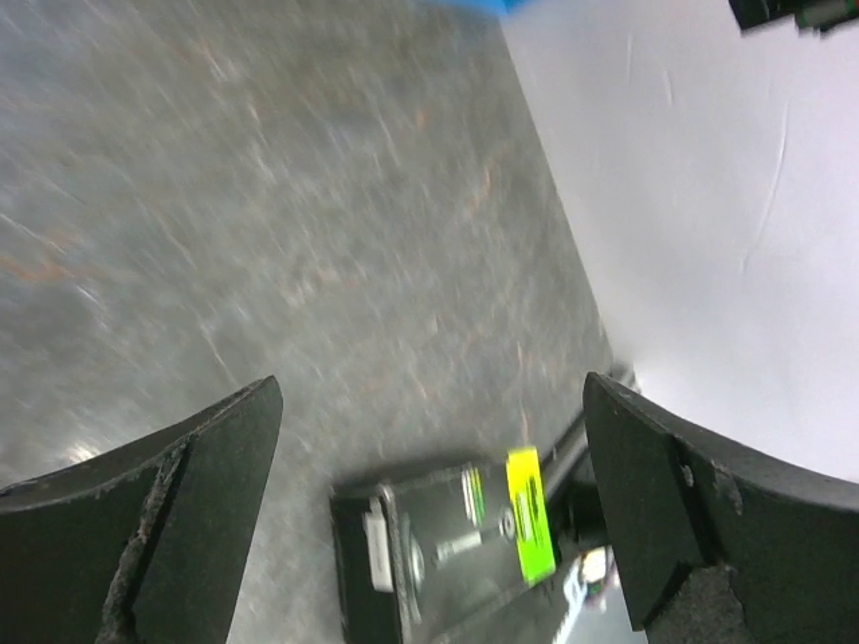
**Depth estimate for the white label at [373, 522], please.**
31.1 cm.

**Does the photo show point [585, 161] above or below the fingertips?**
Above.

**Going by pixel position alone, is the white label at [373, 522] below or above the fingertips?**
Below.

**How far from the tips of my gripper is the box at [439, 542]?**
22.1 cm.

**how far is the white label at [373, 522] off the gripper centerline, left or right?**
3.6 cm left.

